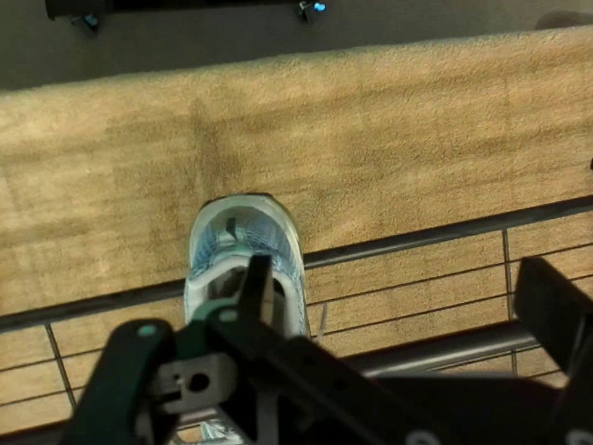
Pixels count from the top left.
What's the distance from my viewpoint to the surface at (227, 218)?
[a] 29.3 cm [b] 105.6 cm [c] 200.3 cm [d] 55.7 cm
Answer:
[a]
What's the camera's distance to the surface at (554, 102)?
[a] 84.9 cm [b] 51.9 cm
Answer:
[b]
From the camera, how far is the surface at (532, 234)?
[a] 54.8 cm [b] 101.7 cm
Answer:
[a]
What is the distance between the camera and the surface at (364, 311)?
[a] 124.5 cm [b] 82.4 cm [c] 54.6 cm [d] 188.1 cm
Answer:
[c]
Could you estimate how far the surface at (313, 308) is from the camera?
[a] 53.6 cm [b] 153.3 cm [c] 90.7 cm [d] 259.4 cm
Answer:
[a]
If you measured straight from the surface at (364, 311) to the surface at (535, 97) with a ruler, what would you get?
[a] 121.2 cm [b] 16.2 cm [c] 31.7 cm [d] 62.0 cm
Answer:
[c]
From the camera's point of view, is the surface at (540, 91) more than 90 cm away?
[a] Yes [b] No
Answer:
[b]
